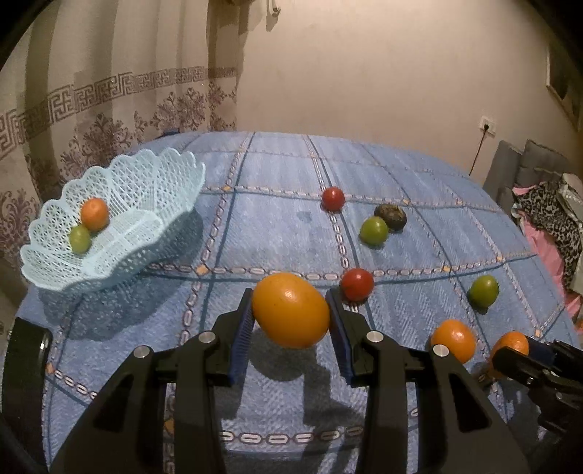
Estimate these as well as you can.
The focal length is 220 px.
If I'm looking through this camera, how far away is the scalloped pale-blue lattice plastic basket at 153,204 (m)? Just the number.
0.23
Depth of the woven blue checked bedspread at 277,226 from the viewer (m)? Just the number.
0.23
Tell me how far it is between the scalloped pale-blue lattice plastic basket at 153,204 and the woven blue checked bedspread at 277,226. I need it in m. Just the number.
0.15
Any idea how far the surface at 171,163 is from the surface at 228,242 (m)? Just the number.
0.12
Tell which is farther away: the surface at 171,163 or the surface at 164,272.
surface at 171,163
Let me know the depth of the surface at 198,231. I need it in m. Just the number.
0.21
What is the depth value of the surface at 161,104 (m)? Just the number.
0.44
